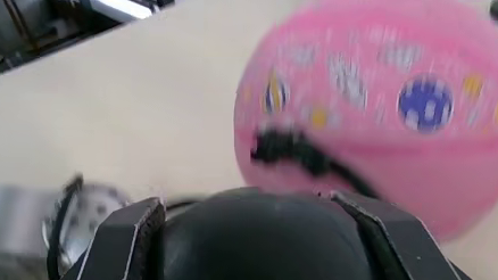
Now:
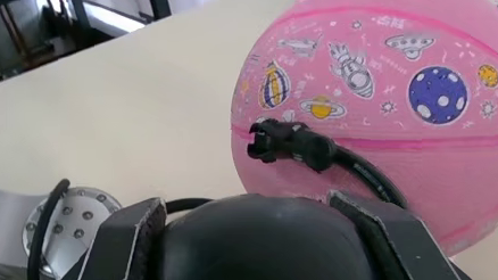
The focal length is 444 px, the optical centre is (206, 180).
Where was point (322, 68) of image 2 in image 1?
[319, 78]
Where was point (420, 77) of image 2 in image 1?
[409, 87]
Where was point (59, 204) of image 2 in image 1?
[74, 199]
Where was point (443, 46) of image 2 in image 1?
[432, 57]
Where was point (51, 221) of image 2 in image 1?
[67, 215]
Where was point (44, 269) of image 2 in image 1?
[63, 259]
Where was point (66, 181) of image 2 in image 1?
[80, 177]
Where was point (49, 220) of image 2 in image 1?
[65, 214]
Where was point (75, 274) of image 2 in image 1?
on the gripper
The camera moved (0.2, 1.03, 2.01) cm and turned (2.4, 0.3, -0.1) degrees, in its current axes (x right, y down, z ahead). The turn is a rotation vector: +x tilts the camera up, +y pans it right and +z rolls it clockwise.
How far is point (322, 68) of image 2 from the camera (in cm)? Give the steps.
Match in image 1: (319, 78)
Lens distortion: small
Corrected for the turn = (319, 78) rotated by (-2.4, -0.3, 0.1) degrees = (316, 98)
Shift in y = 98 − 68 = 30 px
Pixels from centre = 98 − 180 = -82 px
Depth = (focal length × move down − pixels from centre × move ahead) ÷ shift = (444 × 1.03 − (-82) × 2.01) ÷ 30 = (457.32 − (-164.82)) ÷ 30 = 622.14 ÷ 30 = 20.7 cm
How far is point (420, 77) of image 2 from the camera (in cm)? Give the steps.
Match in image 1: (409, 87)
Lens distortion: small
Corrected for the turn = (409, 87) rotated by (-2.4, -0.3, 0.1) degrees = (405, 107)
Shift in y = 107 − 77 = 30 px
Pixels from centre = 107 − 180 = -73 px
Depth = (focal length × move down − pixels from centre × move ahead) ÷ shift = (444 × 1.03 − (-73) × 2.01) ÷ 30 = (457.32 − (-146.73)) ÷ 30 = 604.05 ÷ 30 = 20.1 cm
